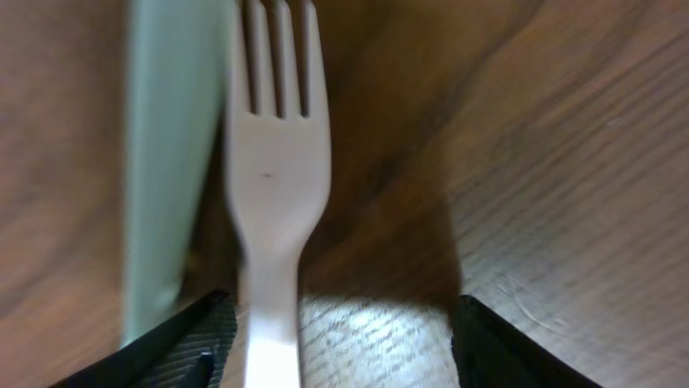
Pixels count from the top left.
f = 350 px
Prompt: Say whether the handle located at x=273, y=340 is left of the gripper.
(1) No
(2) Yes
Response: 2

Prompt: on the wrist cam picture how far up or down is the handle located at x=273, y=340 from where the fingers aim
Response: 1.0 cm down

